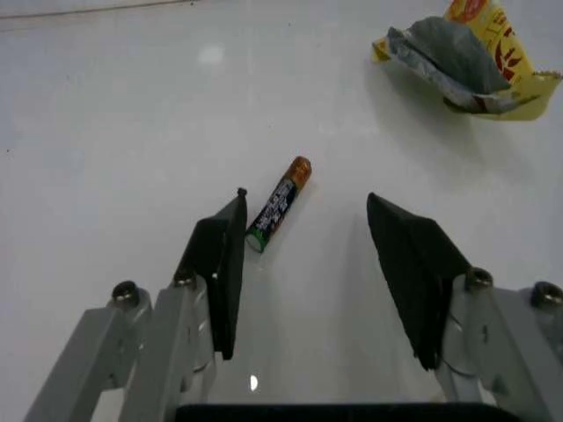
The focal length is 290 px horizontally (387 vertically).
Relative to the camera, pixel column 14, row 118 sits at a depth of 17.4 centimetres.
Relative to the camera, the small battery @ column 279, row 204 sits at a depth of 12.8 centimetres.
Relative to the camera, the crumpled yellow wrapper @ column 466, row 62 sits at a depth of 15.1 centimetres.
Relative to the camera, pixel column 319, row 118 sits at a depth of 17.3 centimetres.
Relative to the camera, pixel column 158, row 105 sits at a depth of 18.0 centimetres.
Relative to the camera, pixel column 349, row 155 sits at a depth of 15.6 centimetres.
